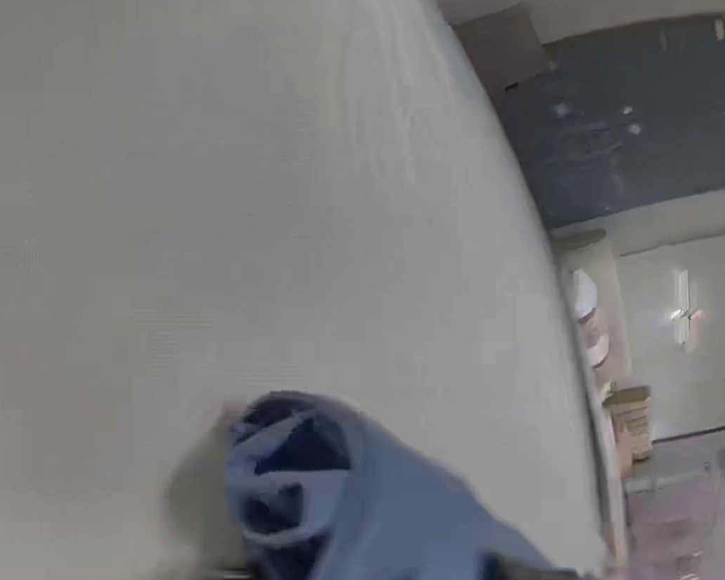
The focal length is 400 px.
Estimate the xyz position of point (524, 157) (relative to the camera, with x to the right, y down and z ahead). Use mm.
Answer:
(1156, -1032, 2766)

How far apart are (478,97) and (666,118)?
240.2cm

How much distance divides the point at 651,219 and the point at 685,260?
58.1cm

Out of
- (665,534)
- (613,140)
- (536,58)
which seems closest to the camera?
(536,58)

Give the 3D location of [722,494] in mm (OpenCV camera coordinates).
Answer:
(5881, 2976, 4093)

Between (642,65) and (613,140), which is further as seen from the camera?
(613,140)

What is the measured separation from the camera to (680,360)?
3.50 m

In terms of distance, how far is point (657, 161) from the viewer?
95.49 inches

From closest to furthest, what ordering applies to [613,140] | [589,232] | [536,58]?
[536,58] → [613,140] → [589,232]

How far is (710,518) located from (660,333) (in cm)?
413.9

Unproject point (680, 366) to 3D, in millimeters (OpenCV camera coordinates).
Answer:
(3592, 675, 3551)

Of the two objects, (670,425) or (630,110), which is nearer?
(630,110)

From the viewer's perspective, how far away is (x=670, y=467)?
15.983 feet

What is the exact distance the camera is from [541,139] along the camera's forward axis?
2635 millimetres

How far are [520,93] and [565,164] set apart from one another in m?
0.64

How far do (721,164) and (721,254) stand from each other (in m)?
0.89

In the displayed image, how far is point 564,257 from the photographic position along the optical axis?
294.6 centimetres

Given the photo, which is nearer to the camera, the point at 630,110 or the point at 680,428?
the point at 630,110

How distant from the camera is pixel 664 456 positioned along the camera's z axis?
15.471ft

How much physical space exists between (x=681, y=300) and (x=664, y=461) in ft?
11.93

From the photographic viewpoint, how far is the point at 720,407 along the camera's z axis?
376.7 centimetres

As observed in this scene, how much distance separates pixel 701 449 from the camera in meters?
4.41

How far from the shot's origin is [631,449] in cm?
446.1
